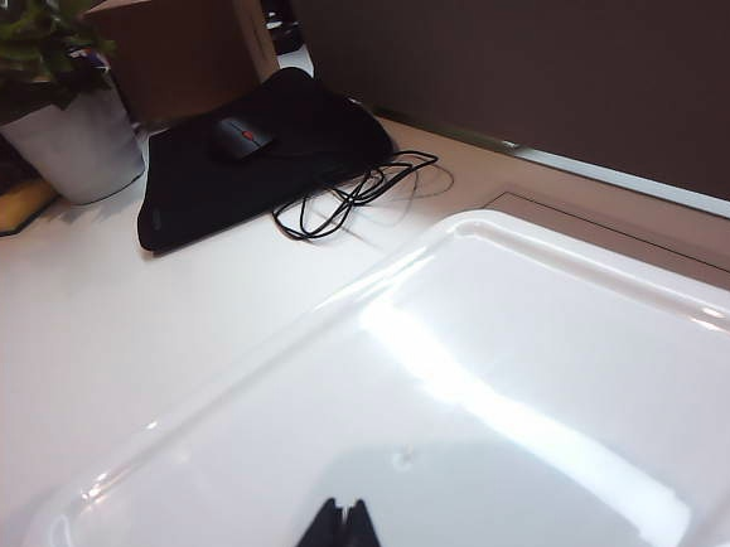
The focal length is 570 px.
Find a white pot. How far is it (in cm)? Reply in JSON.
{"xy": [81, 145], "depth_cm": 72.3}
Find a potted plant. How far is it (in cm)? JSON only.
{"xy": [56, 106], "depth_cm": 67.4}
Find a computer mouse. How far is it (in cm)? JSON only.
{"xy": [235, 139], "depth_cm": 68.3}
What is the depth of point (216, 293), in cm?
51.7
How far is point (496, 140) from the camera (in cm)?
56.4
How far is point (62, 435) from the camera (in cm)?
42.5
